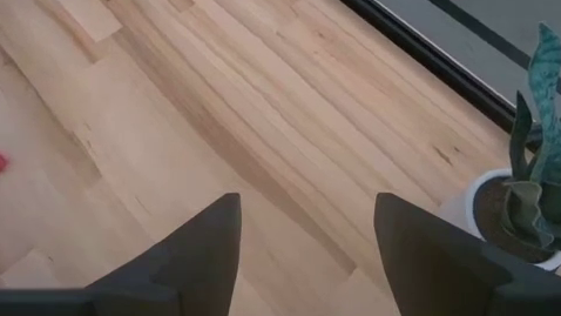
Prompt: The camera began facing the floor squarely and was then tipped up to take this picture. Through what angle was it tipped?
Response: about 22 deg

